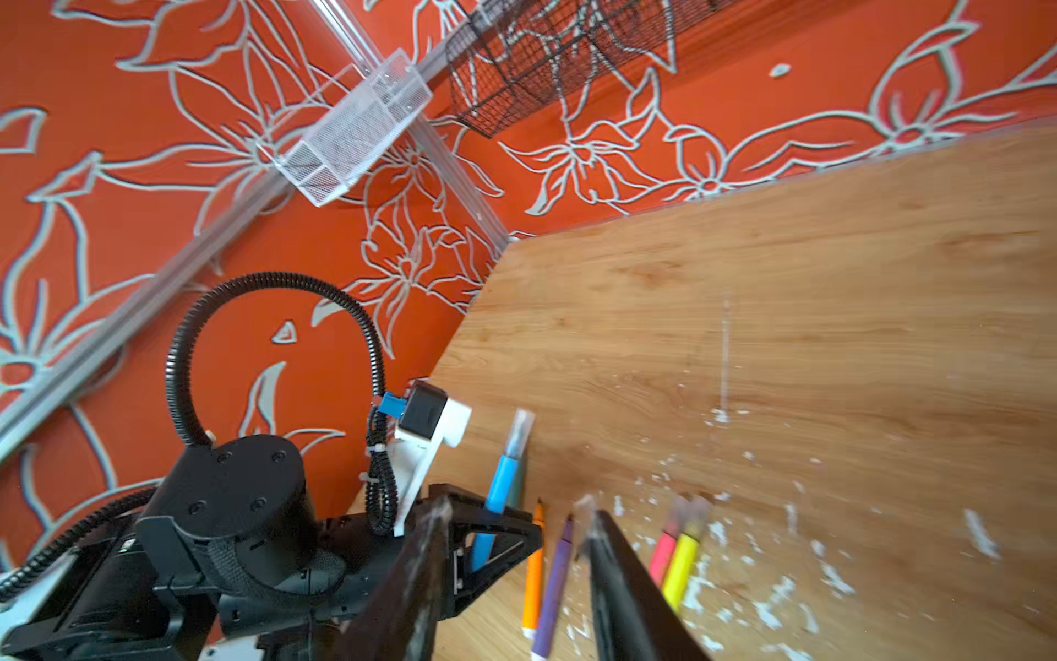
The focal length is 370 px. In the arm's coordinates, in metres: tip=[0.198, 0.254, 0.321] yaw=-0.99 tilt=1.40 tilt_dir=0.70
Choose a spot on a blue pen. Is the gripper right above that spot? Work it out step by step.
Blue pen: pixel (486, 545)
Going straight down, the gripper lands: below the picture
Gap right in the picture ≈ -0.130 m
Gap up in the picture ≈ 0.074 m
Picture right, in the arm's axes = (cos(yaw), sin(yaw)) = (cos(-0.99), sin(-0.99)) = (0.549, -0.836)
Picture up, in the arm's axes = (-sin(yaw), cos(yaw)) = (0.836, 0.549)
Move = gap right · picture right + gap up · picture up = -0.130 · (0.549, -0.836) + 0.074 · (0.836, 0.549) = (-0.010, 0.149) m
Target = tip + move = (0.198, 0.254) + (-0.010, 0.149) = (0.188, 0.403) m
Length of the move = √((-0.010)² + 0.149²) = 0.149 m
Lined up (within 0.02 m)? 0.149 ≥ 0.02, so no
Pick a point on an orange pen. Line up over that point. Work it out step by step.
Orange pen: pixel (534, 590)
Going straight down, the gripper lands: below the picture
Gap right in the picture ≈ -0.182 m
Gap up in the picture ≈ 0.089 m
Picture right, in the arm's axes = (cos(yaw), sin(yaw)) = (cos(-0.99), sin(-0.99)) = (0.549, -0.836)
Picture up, in the arm's axes = (-sin(yaw), cos(yaw)) = (0.836, 0.549)
Move = gap right · picture right + gap up · picture up = -0.182 · (0.549, -0.836) + 0.089 · (0.836, 0.549) = (-0.026, 0.201) m
Target = tip + move = (0.198, 0.254) + (-0.026, 0.201) = (0.172, 0.455) m
Length of the move = √((-0.026)² + 0.201²) = 0.203 m
Already lined up (within 0.02 m)? 0.203 ≥ 0.02, so no
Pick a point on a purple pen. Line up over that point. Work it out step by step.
Purple pen: pixel (559, 568)
Going straight down, the gripper lands: below the picture
Gap right in the picture ≈ -0.153 m
Gap up in the picture ≈ 0.104 m
Picture right, in the arm's axes = (cos(yaw), sin(yaw)) = (cos(-0.99), sin(-0.99)) = (0.549, -0.836)
Picture up, in the arm's axes = (-sin(yaw), cos(yaw)) = (0.836, 0.549)
Move = gap right · picture right + gap up · picture up = -0.153 · (0.549, -0.836) + 0.104 · (0.836, 0.549) = (0.003, 0.185) m
Target = tip + move = (0.198, 0.254) + (0.003, 0.185) = (0.201, 0.439) m
Length of the move = √(0.003² + 0.185²) = 0.185 m
Already lined up (within 0.02 m)? 0.185 ≥ 0.02, so no
